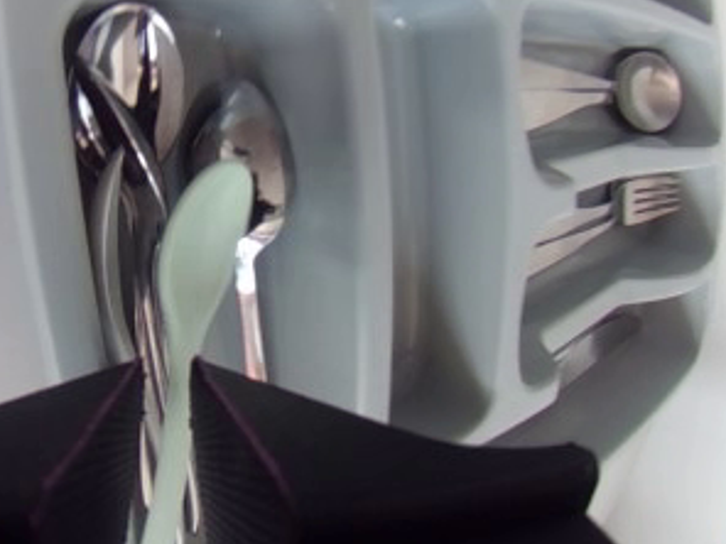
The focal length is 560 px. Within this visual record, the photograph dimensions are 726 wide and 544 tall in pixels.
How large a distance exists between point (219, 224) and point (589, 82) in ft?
0.687

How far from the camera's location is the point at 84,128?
8.9 centimetres

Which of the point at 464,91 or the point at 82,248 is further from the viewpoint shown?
the point at 464,91

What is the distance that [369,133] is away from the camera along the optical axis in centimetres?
11.7

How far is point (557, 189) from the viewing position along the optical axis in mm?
162

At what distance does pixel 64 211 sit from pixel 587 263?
0.808 feet

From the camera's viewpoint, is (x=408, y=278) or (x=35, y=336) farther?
(x=408, y=278)

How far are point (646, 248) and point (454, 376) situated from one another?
7.41 inches

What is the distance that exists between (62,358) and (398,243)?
4.12 inches

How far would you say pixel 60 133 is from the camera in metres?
0.083

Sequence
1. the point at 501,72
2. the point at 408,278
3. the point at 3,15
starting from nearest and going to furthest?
the point at 3,15
the point at 501,72
the point at 408,278

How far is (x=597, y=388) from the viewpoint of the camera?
28.9 cm

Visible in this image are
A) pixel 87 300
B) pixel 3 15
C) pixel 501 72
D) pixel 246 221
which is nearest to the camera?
pixel 3 15

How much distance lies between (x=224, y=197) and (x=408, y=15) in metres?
0.077

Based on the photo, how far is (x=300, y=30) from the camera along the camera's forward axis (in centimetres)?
11.2

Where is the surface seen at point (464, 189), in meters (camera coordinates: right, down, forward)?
(0.030, -0.022, 0.156)

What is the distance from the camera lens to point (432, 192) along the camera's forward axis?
0.537 feet

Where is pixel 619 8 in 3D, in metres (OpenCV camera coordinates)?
(0.100, -0.088, 0.171)

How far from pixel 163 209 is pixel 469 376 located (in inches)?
4.23

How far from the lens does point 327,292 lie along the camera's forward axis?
0.132m

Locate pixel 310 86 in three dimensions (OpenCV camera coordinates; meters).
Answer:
(-0.010, -0.040, 0.117)

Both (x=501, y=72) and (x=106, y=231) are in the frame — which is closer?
(x=106, y=231)

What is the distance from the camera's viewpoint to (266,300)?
0.481 ft
